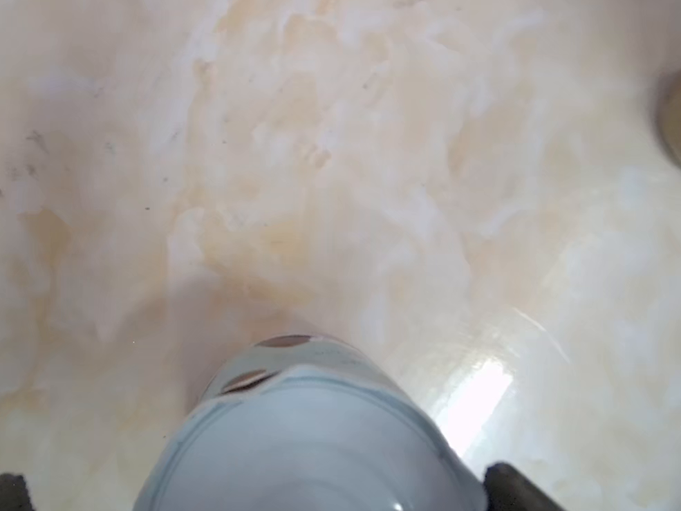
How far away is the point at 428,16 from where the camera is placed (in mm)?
169

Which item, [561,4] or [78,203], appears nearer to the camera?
[78,203]

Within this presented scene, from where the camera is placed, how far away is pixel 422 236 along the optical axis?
16.6cm

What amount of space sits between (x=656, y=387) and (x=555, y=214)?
2.34 inches

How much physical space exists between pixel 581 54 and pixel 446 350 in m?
0.106

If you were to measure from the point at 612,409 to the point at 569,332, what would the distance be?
2.6 cm

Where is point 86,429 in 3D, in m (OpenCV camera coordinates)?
(-0.087, 0.055, 0.148)

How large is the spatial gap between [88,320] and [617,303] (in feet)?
0.580

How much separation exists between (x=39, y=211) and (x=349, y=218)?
110 mm

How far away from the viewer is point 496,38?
17.2cm

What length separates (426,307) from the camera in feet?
0.541

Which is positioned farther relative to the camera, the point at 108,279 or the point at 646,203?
the point at 646,203

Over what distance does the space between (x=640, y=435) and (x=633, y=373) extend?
1.8 centimetres

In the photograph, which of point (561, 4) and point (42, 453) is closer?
point (42, 453)

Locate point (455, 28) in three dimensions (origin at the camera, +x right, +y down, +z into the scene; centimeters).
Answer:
(3.9, -7.5, 17.0)

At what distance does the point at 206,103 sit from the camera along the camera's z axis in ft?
0.518

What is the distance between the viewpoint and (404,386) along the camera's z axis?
16.3 centimetres

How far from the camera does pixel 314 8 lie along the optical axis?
16.4cm

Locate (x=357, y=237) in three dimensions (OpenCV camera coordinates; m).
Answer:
(0.004, -0.006, 0.163)

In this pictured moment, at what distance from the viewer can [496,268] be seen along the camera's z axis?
168mm

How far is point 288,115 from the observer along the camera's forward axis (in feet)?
0.530
